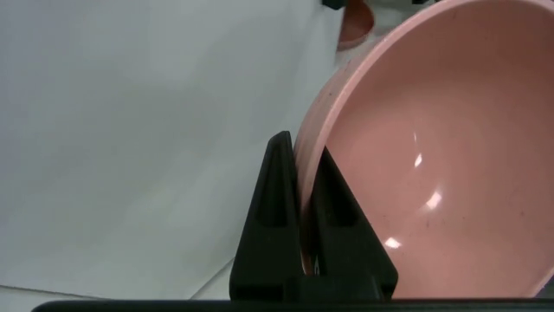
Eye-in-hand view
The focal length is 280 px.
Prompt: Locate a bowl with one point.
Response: column 433, row 147

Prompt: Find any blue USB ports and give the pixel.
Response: Not in frame.

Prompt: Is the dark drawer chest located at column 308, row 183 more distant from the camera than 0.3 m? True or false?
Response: Can't see any dark drawer chest.

